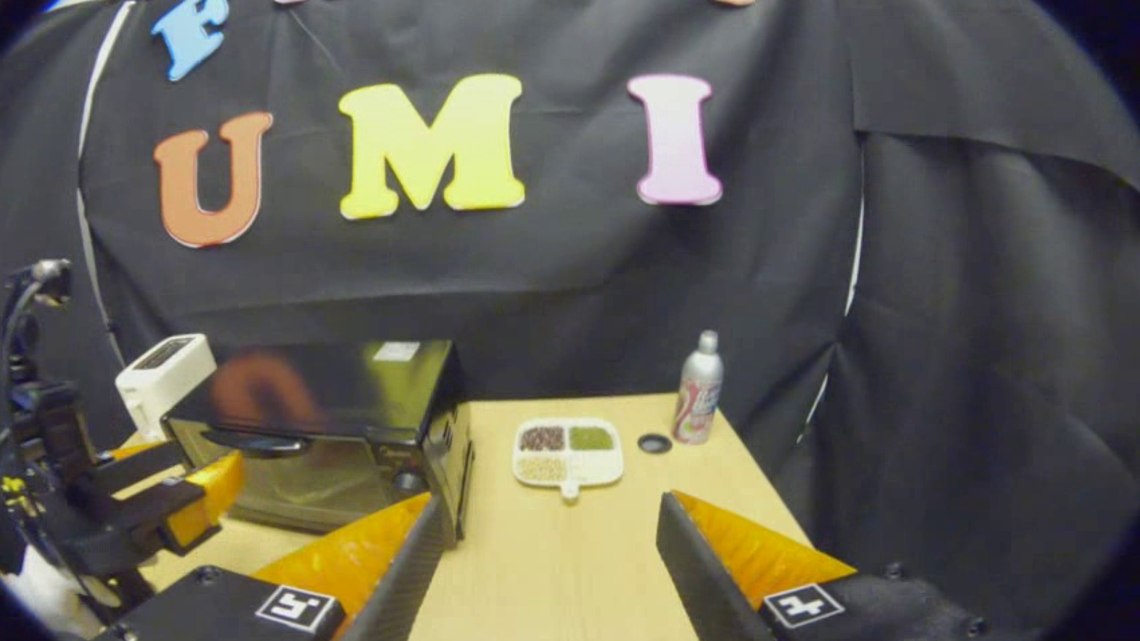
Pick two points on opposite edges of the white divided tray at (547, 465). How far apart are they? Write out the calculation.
True size ≈ 15.6 cm
Edge pixels: (513, 459), (622, 459)
Apparent size = 622 − 513 = 109 px
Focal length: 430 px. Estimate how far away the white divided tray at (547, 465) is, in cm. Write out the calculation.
Depth = focal length × true size / apparent size = 430 × 15.6 / 109 = 61.5 cm
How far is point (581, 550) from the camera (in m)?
0.432
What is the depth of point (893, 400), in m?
0.608
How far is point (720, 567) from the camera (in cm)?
8.5
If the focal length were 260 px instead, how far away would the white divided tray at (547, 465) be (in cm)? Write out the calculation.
Depth = focal length × true size / apparent size = 260 × 15.6 / 109 = 37.2 cm
